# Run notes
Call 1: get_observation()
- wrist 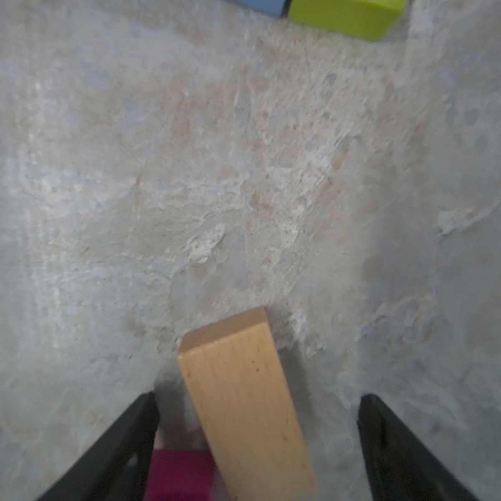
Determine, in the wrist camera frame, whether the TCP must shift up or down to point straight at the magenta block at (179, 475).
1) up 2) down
2)
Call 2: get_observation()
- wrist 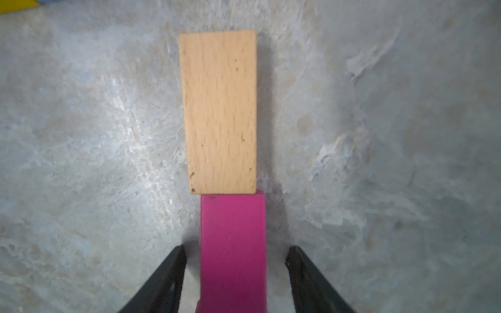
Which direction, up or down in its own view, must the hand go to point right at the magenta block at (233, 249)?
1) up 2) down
1)
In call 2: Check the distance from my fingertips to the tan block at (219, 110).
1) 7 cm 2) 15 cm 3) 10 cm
1)
